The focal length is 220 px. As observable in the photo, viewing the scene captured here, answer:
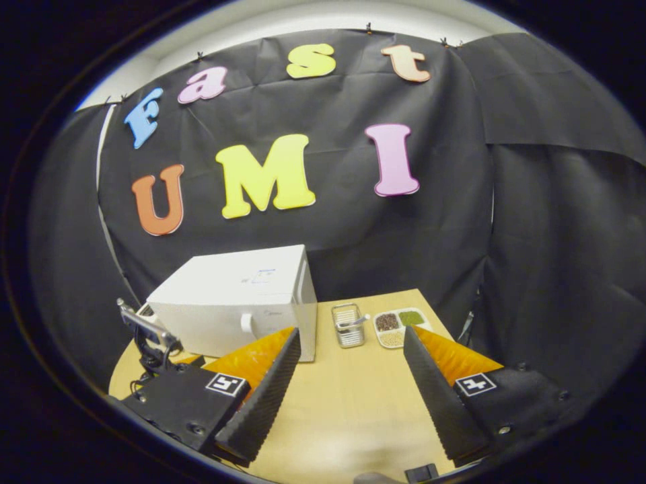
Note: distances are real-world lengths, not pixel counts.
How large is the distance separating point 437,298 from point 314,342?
642mm

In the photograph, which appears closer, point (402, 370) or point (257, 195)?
point (402, 370)

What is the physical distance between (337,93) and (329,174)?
0.379m

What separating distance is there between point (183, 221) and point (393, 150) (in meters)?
0.887

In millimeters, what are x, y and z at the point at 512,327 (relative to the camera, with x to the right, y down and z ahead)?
(829, 431, 591)

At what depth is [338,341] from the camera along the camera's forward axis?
1.823ft

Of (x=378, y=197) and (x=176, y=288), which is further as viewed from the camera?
(x=378, y=197)

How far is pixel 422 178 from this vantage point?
0.705 m

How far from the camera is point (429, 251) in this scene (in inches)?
31.23

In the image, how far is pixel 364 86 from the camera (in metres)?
0.598

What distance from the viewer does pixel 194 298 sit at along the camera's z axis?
1.422 feet

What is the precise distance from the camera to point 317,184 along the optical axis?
0.746 m

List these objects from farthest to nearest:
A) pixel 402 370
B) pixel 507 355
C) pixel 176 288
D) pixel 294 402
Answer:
pixel 507 355
pixel 176 288
pixel 402 370
pixel 294 402

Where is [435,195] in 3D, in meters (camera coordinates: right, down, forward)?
(0.426, -0.208, 0.719)

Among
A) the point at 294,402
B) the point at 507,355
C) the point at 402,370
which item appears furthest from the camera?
the point at 507,355

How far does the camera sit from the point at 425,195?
724 millimetres

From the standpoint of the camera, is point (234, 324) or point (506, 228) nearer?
point (234, 324)

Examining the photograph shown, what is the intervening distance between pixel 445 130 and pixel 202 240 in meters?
1.104

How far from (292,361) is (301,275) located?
0.472m

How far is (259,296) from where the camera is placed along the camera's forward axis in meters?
0.432

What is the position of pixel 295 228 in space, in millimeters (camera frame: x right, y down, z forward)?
(-102, -58, 794)

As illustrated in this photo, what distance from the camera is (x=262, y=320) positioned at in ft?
1.367

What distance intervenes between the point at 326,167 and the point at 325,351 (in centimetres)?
68.0
